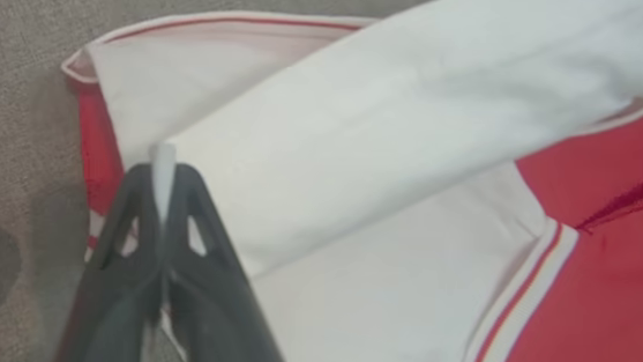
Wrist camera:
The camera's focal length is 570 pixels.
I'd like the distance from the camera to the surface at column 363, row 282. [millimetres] 210
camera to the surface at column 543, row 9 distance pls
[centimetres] 12.8
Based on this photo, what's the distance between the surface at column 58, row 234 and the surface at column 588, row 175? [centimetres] 20.3
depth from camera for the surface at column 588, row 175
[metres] 0.256
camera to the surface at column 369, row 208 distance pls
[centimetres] 12.7
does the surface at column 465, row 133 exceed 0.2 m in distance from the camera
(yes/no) no
